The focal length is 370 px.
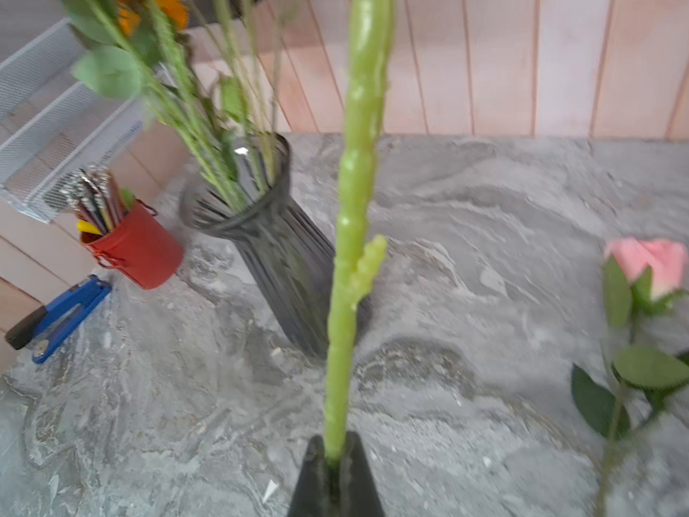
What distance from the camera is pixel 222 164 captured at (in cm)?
29.4

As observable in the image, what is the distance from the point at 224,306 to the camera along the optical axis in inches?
20.33

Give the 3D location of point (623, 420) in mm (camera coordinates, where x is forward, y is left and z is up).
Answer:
(288, -212, -115)

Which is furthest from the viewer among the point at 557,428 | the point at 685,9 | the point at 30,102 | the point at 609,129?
the point at 30,102

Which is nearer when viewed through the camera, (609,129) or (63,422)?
(609,129)

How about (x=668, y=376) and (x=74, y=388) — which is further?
(x=74, y=388)

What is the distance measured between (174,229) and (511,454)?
0.623m

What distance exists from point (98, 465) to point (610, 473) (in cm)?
52.3

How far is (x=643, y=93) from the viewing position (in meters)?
0.403

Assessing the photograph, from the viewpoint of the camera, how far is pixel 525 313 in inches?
14.28

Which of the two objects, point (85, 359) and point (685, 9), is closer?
point (685, 9)

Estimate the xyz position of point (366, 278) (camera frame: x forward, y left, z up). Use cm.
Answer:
(7.4, -0.4, -0.4)

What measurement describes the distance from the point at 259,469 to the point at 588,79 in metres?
0.531

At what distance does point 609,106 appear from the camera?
427 millimetres

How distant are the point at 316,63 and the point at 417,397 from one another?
49.5 cm

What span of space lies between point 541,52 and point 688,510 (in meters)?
0.410

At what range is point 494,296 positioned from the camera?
0.384 meters

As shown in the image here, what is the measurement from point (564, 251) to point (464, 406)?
0.602ft

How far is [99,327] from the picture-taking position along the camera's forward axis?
1.940 feet

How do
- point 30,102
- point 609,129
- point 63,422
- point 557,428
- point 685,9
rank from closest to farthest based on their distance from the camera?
point 557,428 → point 685,9 → point 609,129 → point 63,422 → point 30,102

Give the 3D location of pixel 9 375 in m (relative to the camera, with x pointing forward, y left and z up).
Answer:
(0.606, 0.562, -0.183)

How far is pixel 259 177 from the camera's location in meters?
0.300

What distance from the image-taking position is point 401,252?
45.9cm
